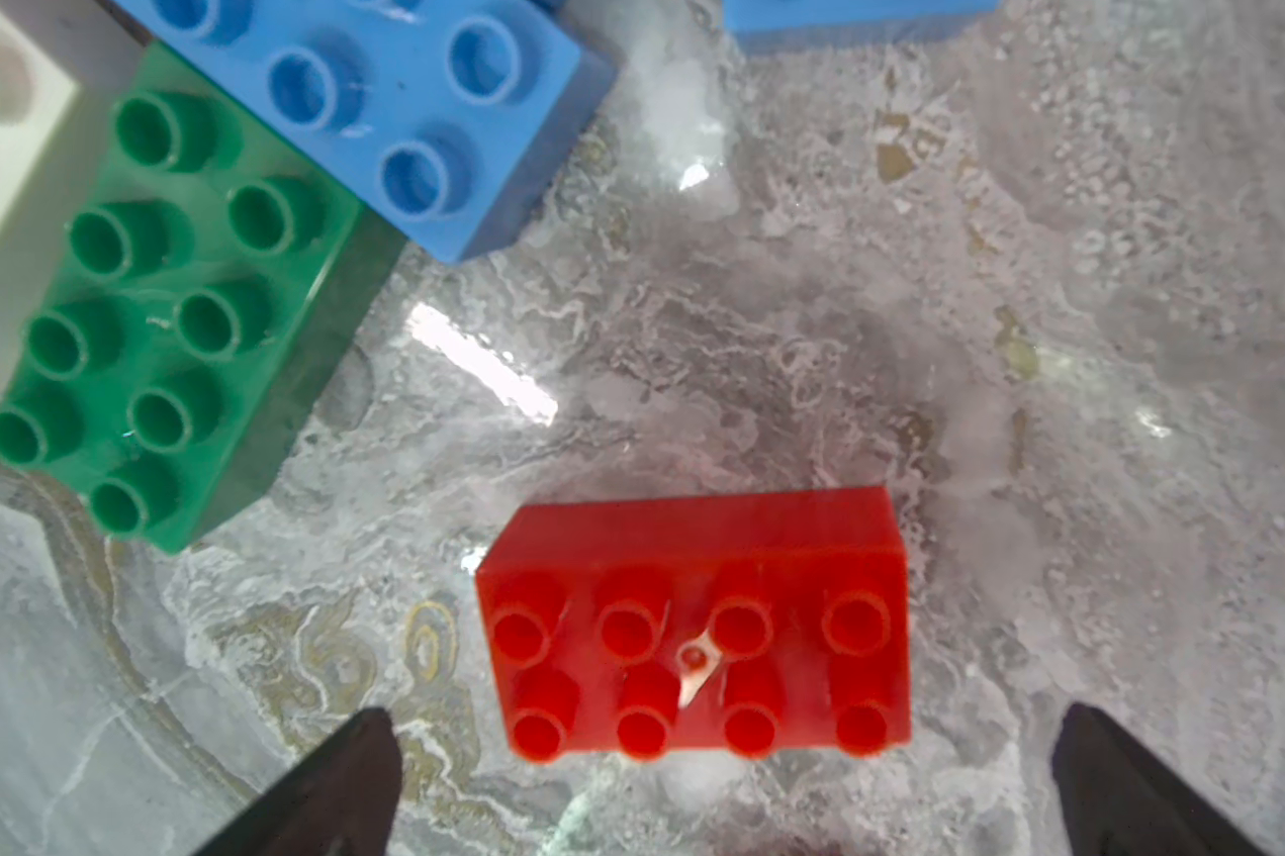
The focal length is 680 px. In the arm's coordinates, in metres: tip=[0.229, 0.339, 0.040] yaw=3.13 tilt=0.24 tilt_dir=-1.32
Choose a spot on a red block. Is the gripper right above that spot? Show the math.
Red block: pixel (730, 606)
Where the gripper would land: (727, 720)
Gap right in the image ≈ 0.000 m
Gap up in the image ≈ 0.017 m
Image right, in the arm's axes = (cos(yaw), sin(yaw)) = (cos(3.13), sin(3.13)) = (-1.000, 0.012)
Image up, in the arm's axes = (-sin(yaw), cos(yaw)) = (-0.012, -1.000)
Move = gap right × image right + gap up × image up = 0.000 × (-1.000, 0.012) + 0.017 × (-0.012, -1.000) = (0.000, -0.017) m
Target = tip + move = (0.229, 0.339) + (0.000, -0.017) = (0.229, 0.322) m
Length of the move = √(0.000² + (-0.017)²) = 0.017 m
Lined up (within 0.02 m)? 0.017 < 0.02, so yes
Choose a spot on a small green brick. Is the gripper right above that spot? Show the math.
Small green brick: pixel (224, 269)
Where the gripper would land: (727, 720)
Gap right in the image ≈ -0.070 m
Gap up in the image ≈ 0.060 m
Image right, in the arm's axes = (cos(yaw), sin(yaw)) = (cos(3.13), sin(3.13)) = (-1.000, 0.012)
Image up, in the arm's axes = (-sin(yaw), cos(yaw)) = (-0.012, -1.000)
Move = gap right × image right + gap up × image up = -0.070 × (-1.000, 0.012) + 0.060 × (-0.012, -1.000) = (0.069, -0.061) m
Target = tip + move = (0.229, 0.339) + (0.069, -0.061) = (0.298, 0.278) m
Length of the move = √(0.069² + (-0.061)²) = 0.092 m
Lined up (within 0.02 m)? 0.092 ≥ 0.02, so no
